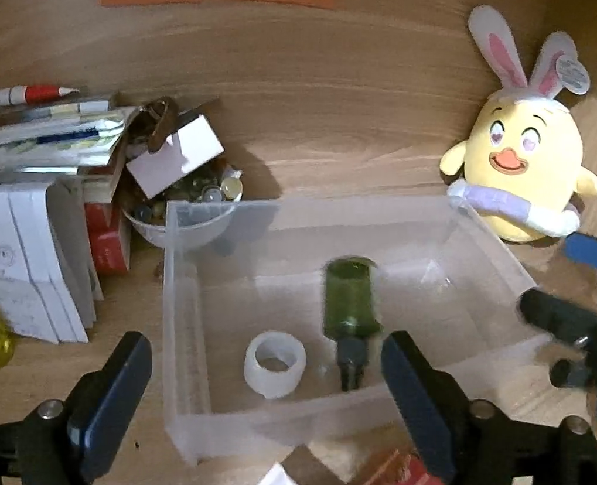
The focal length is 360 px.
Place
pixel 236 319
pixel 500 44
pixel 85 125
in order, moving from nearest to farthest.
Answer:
pixel 85 125 → pixel 236 319 → pixel 500 44

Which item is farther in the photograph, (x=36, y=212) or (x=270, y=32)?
(x=270, y=32)

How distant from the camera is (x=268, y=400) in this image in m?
0.221

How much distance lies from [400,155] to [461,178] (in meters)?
0.093

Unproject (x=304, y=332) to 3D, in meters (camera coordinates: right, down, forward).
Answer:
(0.006, 0.069, 0.272)

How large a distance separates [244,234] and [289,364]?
10.6cm

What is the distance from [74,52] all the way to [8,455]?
311 millimetres

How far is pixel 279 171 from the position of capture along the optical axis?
15.30 inches

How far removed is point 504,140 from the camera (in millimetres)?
346

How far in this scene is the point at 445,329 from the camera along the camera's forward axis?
0.288 m

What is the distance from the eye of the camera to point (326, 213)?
0.282 meters

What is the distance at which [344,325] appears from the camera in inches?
9.23

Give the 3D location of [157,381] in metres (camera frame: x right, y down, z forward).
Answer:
(-0.096, 0.096, 0.221)

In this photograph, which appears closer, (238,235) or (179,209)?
(179,209)

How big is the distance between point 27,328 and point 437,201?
1.180 feet

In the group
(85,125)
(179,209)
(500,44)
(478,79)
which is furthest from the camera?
(478,79)

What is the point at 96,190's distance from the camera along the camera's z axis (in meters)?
0.223

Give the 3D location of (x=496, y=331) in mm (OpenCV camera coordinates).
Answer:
(172, 76, 271)

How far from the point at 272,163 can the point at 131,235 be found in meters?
0.165

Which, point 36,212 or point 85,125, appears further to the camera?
point 85,125

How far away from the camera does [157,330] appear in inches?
9.96

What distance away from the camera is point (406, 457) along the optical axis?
0.168 m

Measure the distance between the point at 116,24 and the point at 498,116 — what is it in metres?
0.403
